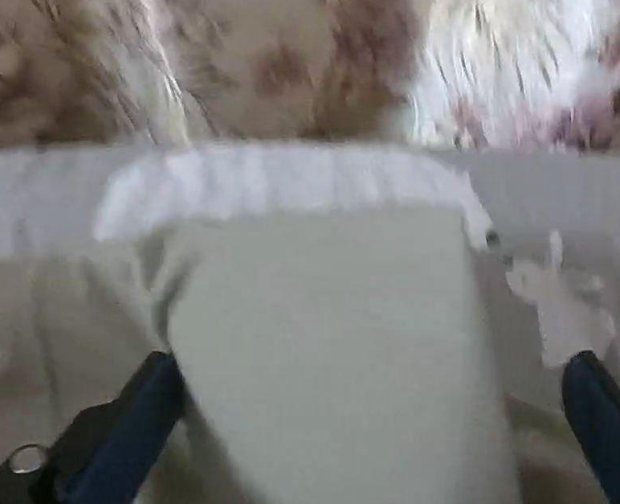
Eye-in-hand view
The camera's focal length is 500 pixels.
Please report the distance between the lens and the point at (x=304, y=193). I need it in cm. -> 22.1
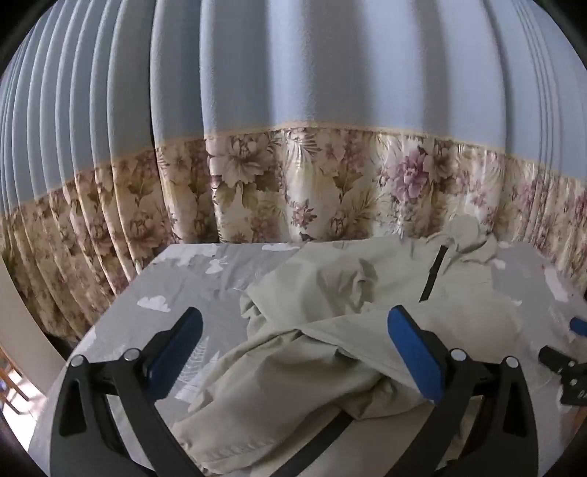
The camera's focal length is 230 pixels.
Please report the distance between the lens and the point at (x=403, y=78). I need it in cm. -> 35.9
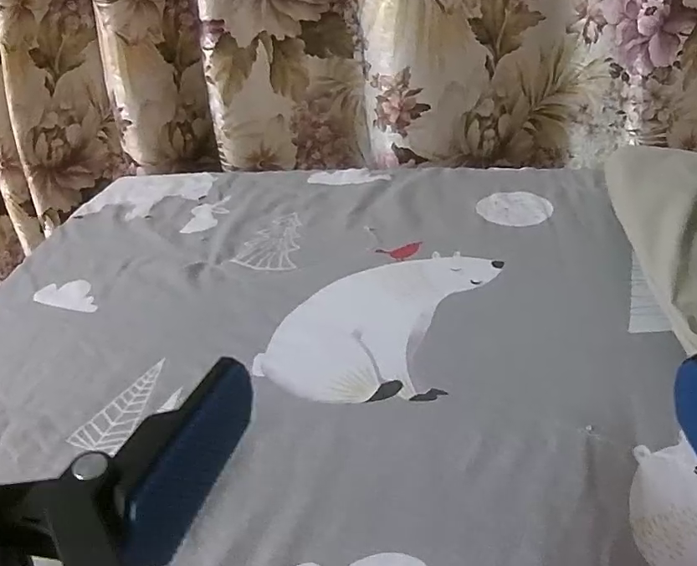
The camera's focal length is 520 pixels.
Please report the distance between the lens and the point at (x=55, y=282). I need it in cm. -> 39.4
